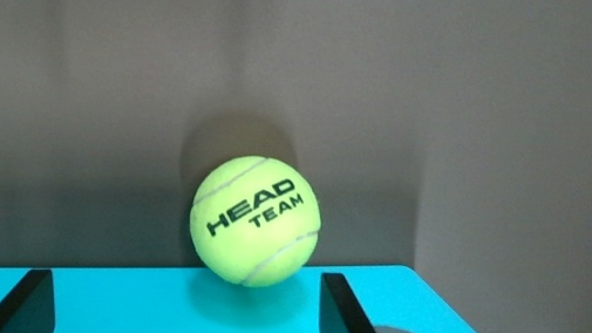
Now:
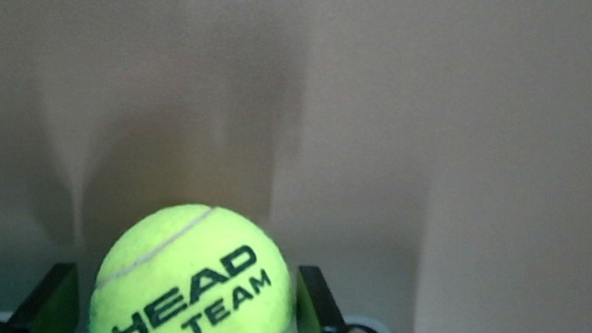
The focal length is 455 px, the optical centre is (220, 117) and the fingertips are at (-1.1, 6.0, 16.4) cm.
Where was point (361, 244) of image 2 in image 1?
[373, 190]
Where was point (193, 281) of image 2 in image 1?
[255, 196]
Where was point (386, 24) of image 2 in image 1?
[390, 35]
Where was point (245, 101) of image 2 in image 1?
[289, 90]
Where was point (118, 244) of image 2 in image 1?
[208, 178]
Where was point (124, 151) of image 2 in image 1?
[207, 125]
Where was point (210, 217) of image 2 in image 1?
[265, 163]
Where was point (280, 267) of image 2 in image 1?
[310, 194]
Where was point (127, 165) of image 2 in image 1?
[209, 134]
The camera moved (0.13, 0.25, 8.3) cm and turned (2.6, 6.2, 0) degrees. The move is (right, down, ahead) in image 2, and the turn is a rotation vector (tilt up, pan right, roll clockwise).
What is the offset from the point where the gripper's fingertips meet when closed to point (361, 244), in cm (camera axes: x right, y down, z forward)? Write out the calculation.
Match in image 1: (373, 190)
Lens distortion: small
With the camera's turn undone = (373, 190) rotated by (-2.6, -6.2, 0) degrees = (321, 209)
Parallax in x = 321 - 361 = -40 px
Pixels from centre = 321 - 220 = 101 px
Depth = (focal length · move right - pixels from centre · move ahead) / parallax = (455 · 0.13 - 101 · 8.3) / (-40) = (59.15 - 838.3) / (-40) = -779.15 / (-40) = 19.5 cm
Right of the camera = (x - centre x) · depth / focal length = (361 - 220) · 19.5 / 455 = 6.0 cm
Down from the camera = (y - centre y) · depth / focal length = (244 - 117) · 19.5 / 455 = 5.4 cm
From the fingertips = (right, down, depth) - fingertips = (6.0, 5.4, 19.5) - (-1.1, 6.0, 16.4) = (7.1, -0.6, 3.1) cm
Would the fingertips close on that exact spot? no
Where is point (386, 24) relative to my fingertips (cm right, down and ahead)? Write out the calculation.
Match in image 1: (390, 35)
Lens distortion: small
With the camera's turn undone = (390, 35) rotated by (-2.6, -6.2, 0) degrees = (335, 59)
Parallax in x = 335 - 386 = -51 px
Pixels from centre = 335 - 220 = 115 px
Depth = (focal length · move right - pixels from centre · move ahead) / parallax = (455 · 0.13 - 115 · 8.3) / (-51) = (59.15 - 954.5) / (-51) = -895.35 / (-51) = 17.6 cm
Right of the camera = (x - centre x) · depth / focal length = (386 - 220) · 17.6 / 455 = 6.4 cm
Down from the camera = (y - centre y) · depth / focal length = (24 - 117) · 17.6 / 455 = -3.6 cm
From the fingertips = (right, down, depth) - fingertips = (6.4, -3.6, 17.6) - (-1.1, 6.0, 16.4) = (7.5, -9.6, 1.2) cm
Would the fingertips close on that exact spot? no
